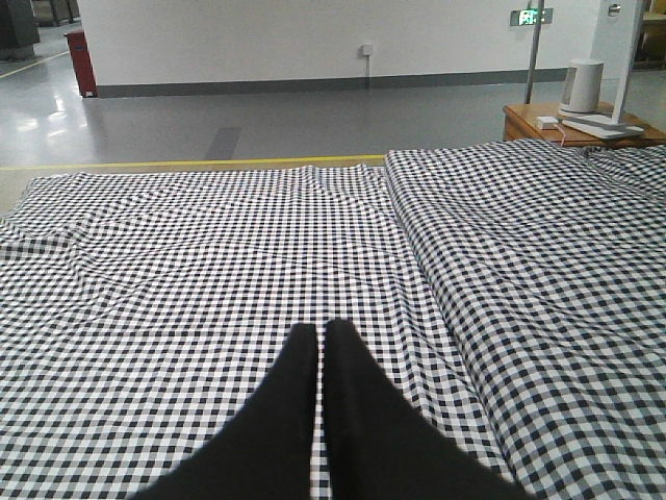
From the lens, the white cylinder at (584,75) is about 186.6 centimetres away.
